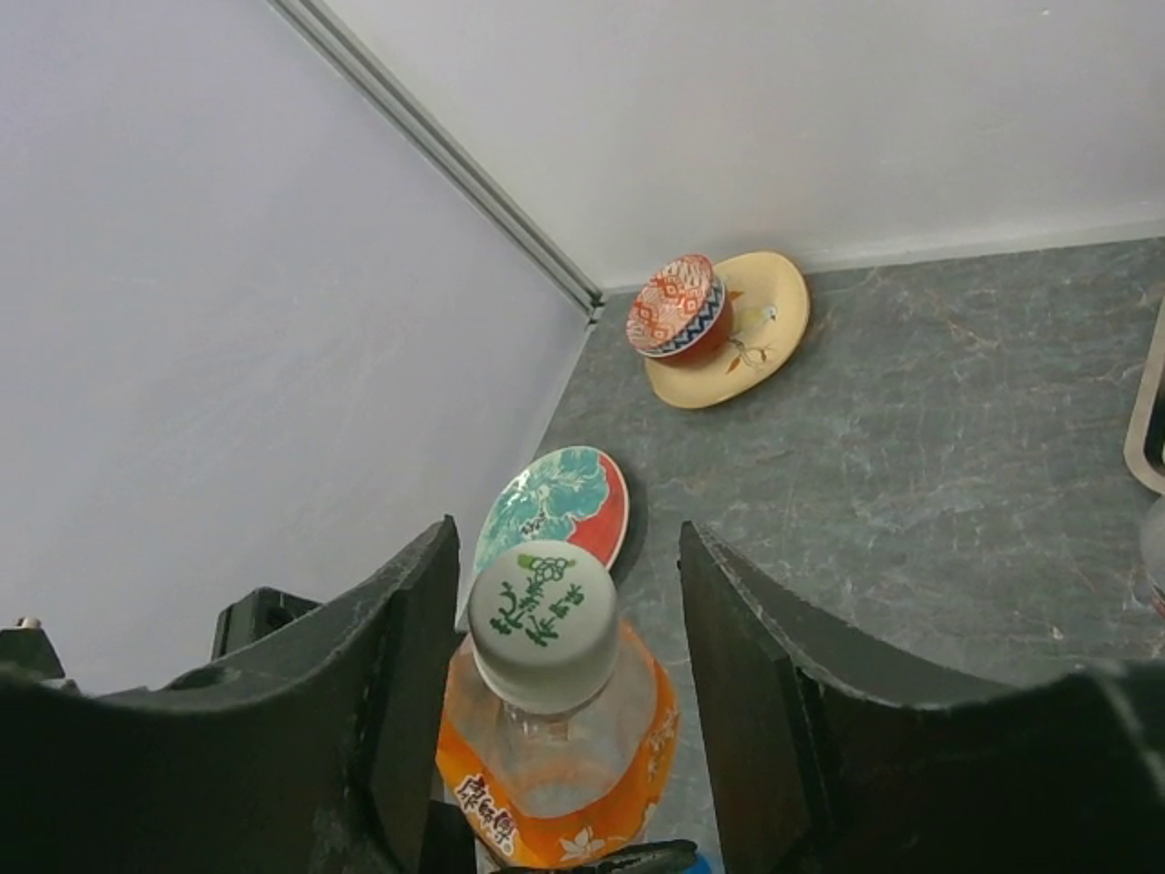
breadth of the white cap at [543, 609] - 27mm
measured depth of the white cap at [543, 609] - 132mm
